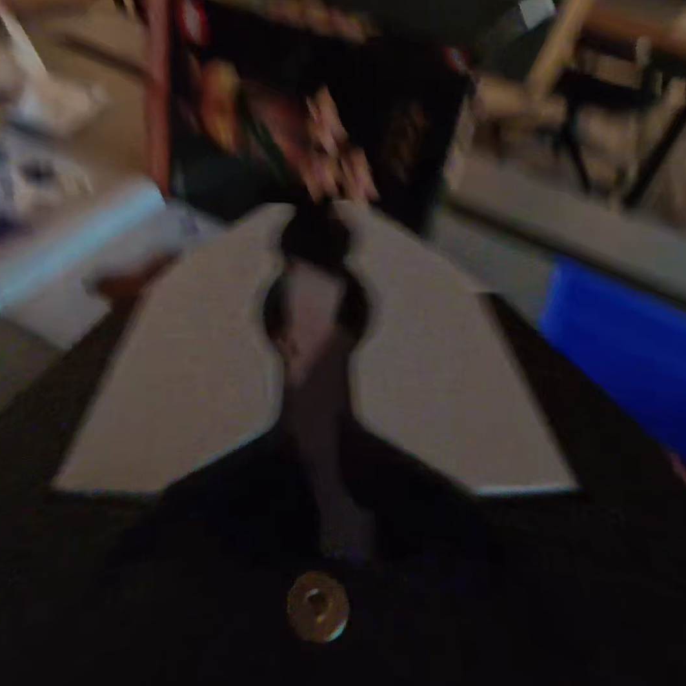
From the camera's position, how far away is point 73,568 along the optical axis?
0.060 m

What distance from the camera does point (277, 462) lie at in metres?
0.317

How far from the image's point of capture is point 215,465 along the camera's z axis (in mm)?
69

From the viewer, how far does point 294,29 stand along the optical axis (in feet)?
1.035

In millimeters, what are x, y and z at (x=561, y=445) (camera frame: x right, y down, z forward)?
(28, 12, 74)

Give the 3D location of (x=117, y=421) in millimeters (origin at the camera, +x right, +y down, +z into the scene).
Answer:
(-31, 9, 73)

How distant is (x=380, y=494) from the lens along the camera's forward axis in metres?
0.078

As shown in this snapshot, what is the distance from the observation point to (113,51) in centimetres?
67.6

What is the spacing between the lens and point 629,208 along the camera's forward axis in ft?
6.421

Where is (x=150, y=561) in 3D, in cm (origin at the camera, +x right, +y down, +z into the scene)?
(-2.2, 2.3, 6.4)

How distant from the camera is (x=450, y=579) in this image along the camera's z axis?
0.057 metres

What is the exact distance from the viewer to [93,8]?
784mm
